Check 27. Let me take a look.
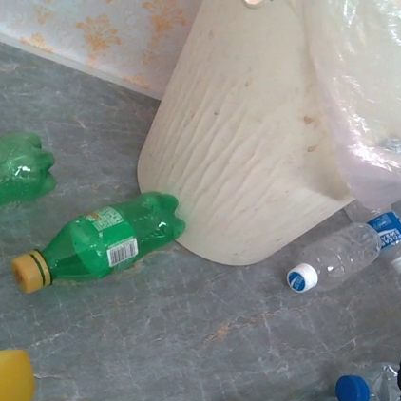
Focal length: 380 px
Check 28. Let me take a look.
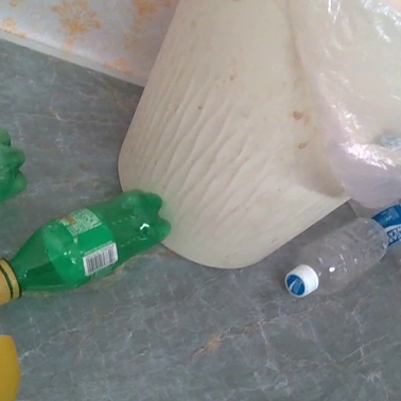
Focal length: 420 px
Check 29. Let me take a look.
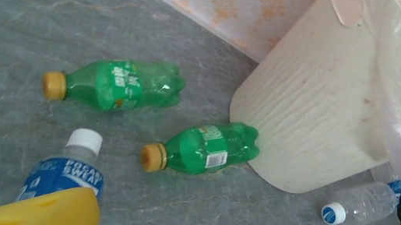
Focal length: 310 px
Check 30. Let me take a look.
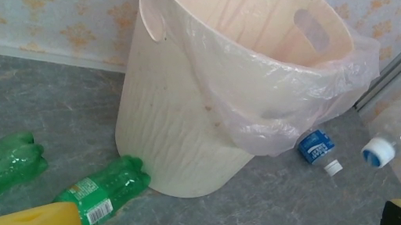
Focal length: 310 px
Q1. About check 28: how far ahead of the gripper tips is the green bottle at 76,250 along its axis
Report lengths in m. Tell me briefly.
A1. I'd say 0.199 metres.

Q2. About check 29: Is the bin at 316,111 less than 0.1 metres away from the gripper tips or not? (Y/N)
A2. N

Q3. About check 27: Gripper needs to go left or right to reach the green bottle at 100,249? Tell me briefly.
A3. Left, as far as I can tell.

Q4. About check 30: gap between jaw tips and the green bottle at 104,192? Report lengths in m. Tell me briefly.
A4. 0.324 metres away.

